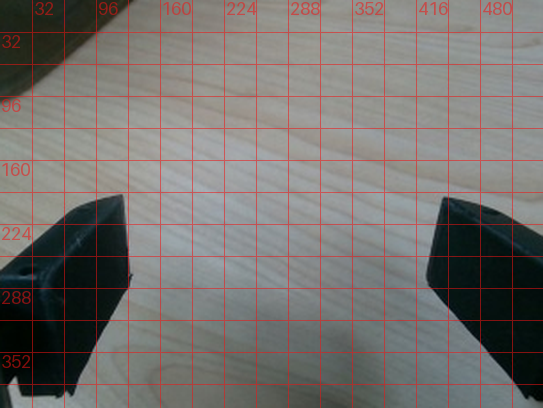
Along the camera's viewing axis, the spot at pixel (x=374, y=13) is 230 millimeters out.
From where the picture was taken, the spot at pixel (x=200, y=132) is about 179 millimeters away.
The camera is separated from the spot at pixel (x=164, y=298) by 134 millimeters.
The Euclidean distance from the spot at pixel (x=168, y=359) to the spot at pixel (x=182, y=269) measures 31 millimeters.
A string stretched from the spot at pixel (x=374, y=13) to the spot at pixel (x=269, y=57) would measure 73 millimeters.
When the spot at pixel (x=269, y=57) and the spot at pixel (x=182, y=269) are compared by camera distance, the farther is the spot at pixel (x=269, y=57).
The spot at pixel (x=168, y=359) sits 123 millimeters from the camera.
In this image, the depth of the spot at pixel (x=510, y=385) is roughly 120 millimeters.
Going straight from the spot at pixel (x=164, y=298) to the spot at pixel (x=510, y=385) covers 111 millimeters.
